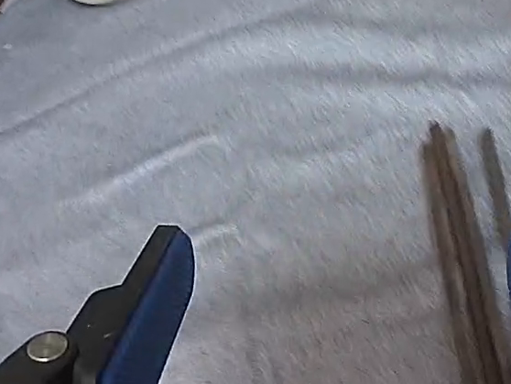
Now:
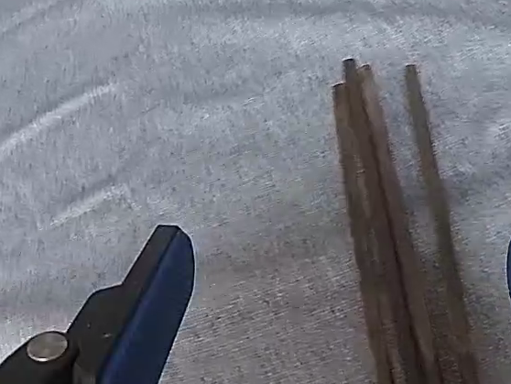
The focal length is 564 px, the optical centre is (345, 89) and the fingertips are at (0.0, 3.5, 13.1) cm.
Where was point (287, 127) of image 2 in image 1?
[379, 179]
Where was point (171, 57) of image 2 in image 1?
[270, 114]
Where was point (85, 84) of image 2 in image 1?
[188, 135]
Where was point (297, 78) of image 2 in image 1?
[386, 137]
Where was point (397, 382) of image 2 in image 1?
out of view
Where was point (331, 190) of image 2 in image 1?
[420, 232]
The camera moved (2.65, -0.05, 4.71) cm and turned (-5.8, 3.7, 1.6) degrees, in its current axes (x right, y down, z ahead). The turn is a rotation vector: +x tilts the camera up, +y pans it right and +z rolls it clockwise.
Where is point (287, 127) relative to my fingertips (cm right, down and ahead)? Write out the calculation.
Same point in image 1: (379, 179)
Lens distortion: small
Without the rotation = (379, 179) rotated by (5.8, -3.7, -1.6) degrees = (344, 121)
Disparity in x = 344 - 287 = 57 px
Pixels from centre = 344 - 345 = -1 px
Depth = (focal length · move right - pixels from centre · move ahead) / disparity = (564 · 2.65 - (-1) · 4.71) / 57 = (1494.6 - (-4.71)) / 57 = 1499.31 / 57 = 26.3 cm
Right of the camera = (x - centre x) · depth / focal length = (287 - 345) · 26.3 / 564 = -2.7 cm
Down from the camera = (y - centre y) · depth / focal length = (127 - 89) · 26.3 / 564 = 1.8 cm
Offset = (right, down, depth) - fingertips = (-2.7, 1.8, 26.3) - (0.0, 3.5, 13.1) = (-2.7, -1.7, 13.2) cm
Is that point where the fingertips would close? no
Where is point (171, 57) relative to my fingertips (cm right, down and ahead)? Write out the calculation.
Same point in image 1: (270, 114)
Lens distortion: too large to triangulate
Depth ≈ 30.0 cm
Right of the camera ≈ -9.6 cm
Down from the camera ≈ -1.8 cm
Offset = (right, down, depth) - fingertips = (-9.6, -1.8, 30.0) - (0.0, 3.5, 13.1) = (-9.6, -5.3, 16.9) cm
Is that point where the fingertips would close? no
